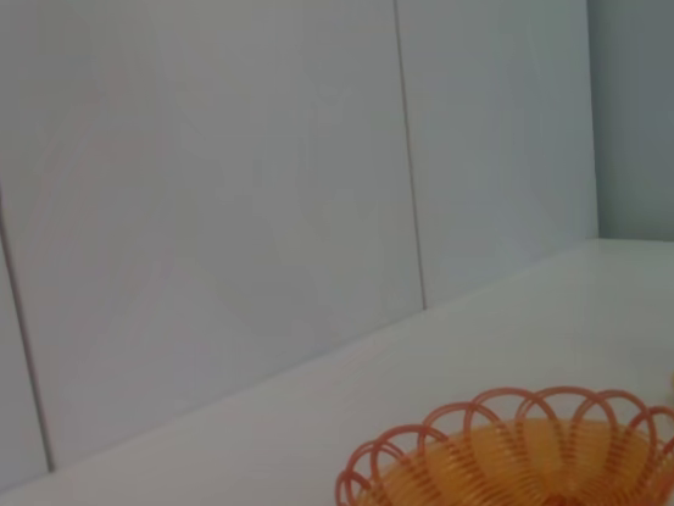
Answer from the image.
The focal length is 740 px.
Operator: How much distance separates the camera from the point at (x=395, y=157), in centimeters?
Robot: Close to 70.3 cm.
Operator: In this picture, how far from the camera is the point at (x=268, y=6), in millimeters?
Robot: Around 586 mm.
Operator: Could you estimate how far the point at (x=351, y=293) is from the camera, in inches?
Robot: Approximately 26.6 in.
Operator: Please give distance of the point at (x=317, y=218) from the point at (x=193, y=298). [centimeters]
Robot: About 13.8 cm apart.
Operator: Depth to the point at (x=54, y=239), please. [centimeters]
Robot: I'd estimate 47.9 cm.
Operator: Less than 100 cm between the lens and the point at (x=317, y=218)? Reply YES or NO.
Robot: YES
